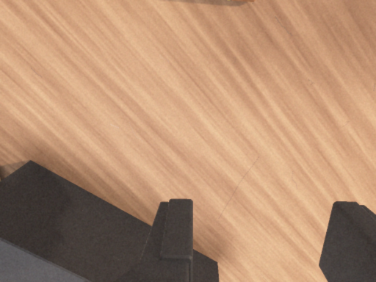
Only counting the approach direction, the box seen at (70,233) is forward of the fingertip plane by 5.8 cm.
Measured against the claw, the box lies left.
